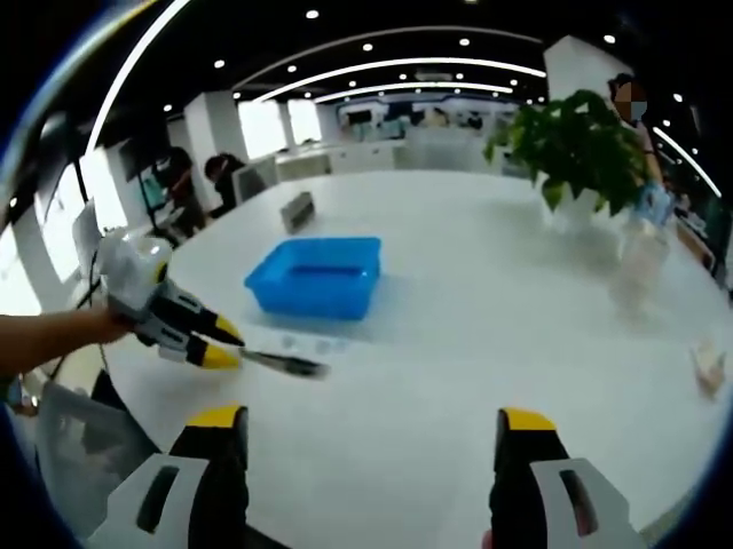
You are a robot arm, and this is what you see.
Operator: Okay, the spot at <254, 395> versus the spot at <324, 460>: which one's closer to the camera?
Robot: the spot at <324, 460>
Operator: Looking at this photo, what's the depth of the spot at <361, 149>, in inches?
Robot: ~93.4 inches
Operator: What's the distance to the spot at <346, 292> from the camera position, in inches?
Robot: ~10.4 inches
Operator: I'm wondering how far the spot at <266, 174> is from the spot at <448, 399>. Answer in inches.
Robot: ~80.3 inches
Operator: What's the distance to the spot at <448, 399> from the camera position, in inches?
Robot: ~7.8 inches
Operator: Estimate the distance that separates the spot at <254, 395> and the spot at <528, 111>. Answer in inches.
Robot: ~26.4 inches
Operator: Give an estimate of the distance between the spot at <346, 292> and the spot at <361, 149>. Answer in inches.
Robot: ~103.9 inches
